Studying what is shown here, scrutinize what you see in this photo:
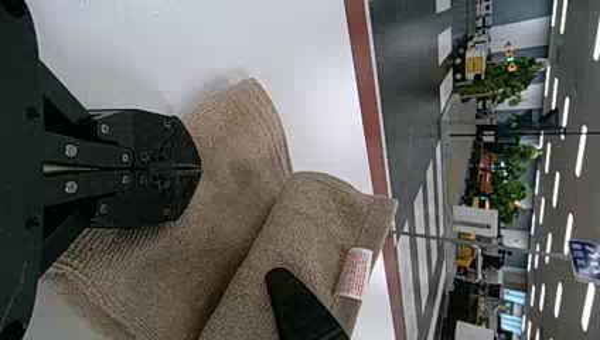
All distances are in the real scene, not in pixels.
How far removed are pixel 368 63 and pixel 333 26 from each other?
266.0cm

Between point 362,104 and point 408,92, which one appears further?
point 408,92

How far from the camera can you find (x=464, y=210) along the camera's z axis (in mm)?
6841

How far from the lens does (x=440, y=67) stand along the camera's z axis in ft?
20.03

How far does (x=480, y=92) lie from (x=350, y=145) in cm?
857.2

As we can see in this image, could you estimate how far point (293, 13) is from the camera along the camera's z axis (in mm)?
313

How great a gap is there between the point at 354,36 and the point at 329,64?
8.052 feet

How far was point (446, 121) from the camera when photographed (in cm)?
640.1

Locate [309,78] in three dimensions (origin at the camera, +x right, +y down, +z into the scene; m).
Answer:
(0.010, -0.101, 0.343)

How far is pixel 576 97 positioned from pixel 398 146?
22.306 feet

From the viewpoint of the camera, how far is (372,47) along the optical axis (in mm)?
2919

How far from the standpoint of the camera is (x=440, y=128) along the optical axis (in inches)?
240.47

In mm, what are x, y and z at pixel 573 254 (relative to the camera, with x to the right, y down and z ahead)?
(2281, 713, 2530)

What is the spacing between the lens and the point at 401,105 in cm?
379.5

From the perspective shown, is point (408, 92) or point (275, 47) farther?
point (408, 92)

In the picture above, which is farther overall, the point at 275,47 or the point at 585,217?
the point at 585,217

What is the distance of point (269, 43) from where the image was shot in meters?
0.29

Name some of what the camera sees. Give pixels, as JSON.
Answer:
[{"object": "small white label", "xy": [354, 272]}]
